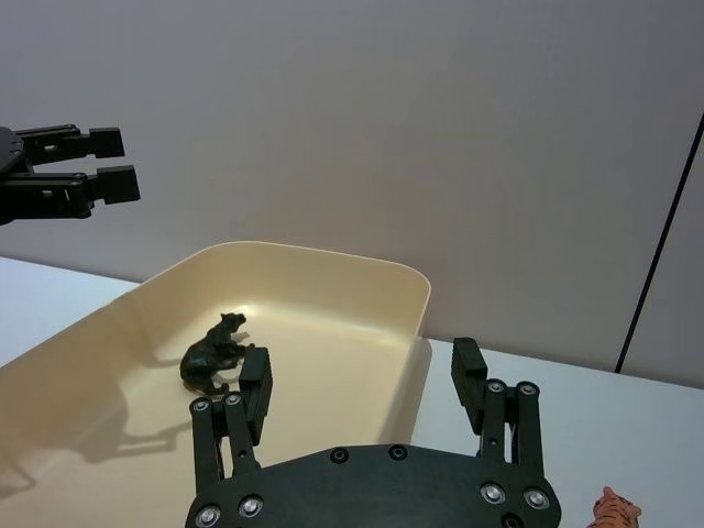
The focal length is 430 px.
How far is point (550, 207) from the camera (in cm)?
37.8
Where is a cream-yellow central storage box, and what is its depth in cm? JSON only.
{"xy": [331, 254], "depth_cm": 44.6}
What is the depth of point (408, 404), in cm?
37.1
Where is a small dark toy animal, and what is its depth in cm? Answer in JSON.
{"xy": [216, 355], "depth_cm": 38.6}
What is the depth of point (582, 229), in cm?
37.9
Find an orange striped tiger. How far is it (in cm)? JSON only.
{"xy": [611, 510], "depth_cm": 23.8}
